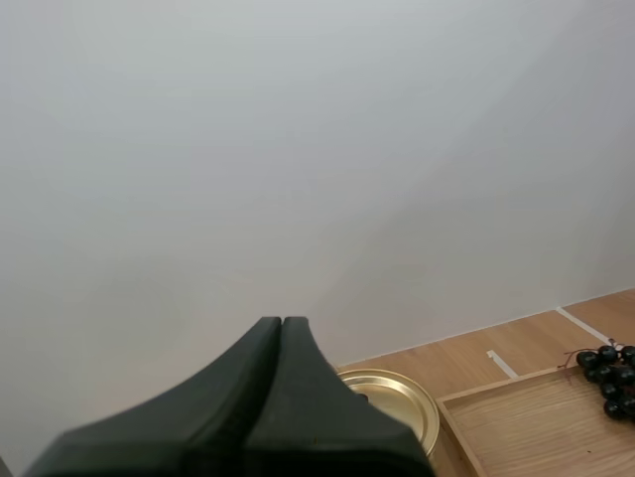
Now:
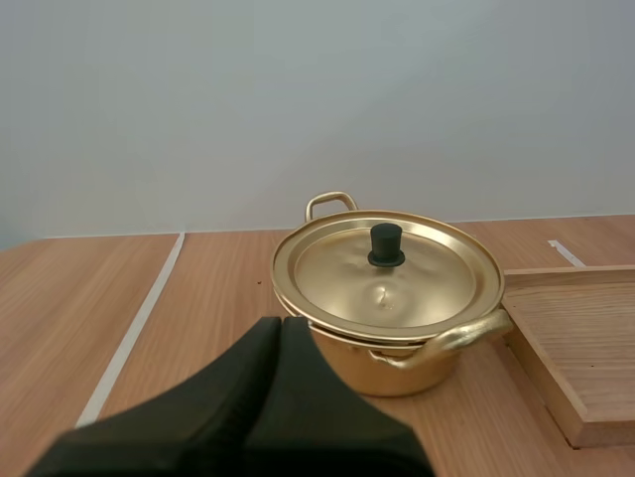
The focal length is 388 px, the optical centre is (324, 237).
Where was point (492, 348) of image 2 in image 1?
[449, 463]
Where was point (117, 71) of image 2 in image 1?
[152, 297]
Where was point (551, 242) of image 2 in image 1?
[488, 353]
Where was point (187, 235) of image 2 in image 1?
hidden
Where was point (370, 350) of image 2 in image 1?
out of view
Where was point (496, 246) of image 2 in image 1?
[449, 365]
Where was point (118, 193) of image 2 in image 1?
[157, 378]
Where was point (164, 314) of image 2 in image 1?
out of view
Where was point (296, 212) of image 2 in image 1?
hidden
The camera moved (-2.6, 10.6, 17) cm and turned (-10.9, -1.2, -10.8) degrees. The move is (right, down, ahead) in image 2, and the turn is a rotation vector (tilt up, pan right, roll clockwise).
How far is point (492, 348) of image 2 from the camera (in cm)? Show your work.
Match in image 1: (449, 463)
Lens distortion: small
Without the rotation = (449, 463) rotated by (10.9, 1.2, 10.8) degrees = (412, 392)
Parallax in x = 412 - 492 = -80 px
Pixels from centre = 412 - 324 = 88 px
Depth = (focal length × move right - pixels from centre × move ahead) / parallax = (388 × (-2.6) - 88 × 17) / (-80) = (-1008.8 - 1496) / (-80) = -2504.8 / (-80) = 31.3 cm
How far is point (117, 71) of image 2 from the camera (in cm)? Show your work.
Match in image 1: (152, 297)
Lens distortion: small
Without the rotation = (152, 297) rotated by (10.9, 1.2, 10.8) degrees = (161, 191)
Parallax in y = 191 - 71 = 120 px
Pixels from centre = 191 - 237 = -46 px
Depth = (focal length × move down - pixels from centre × move ahead) / parallax = (388 × 10.6 - (-46) × 17) / 120 = (4112.8 - (-782)) / 120 = 4894.8 / 120 = 40.8 cm
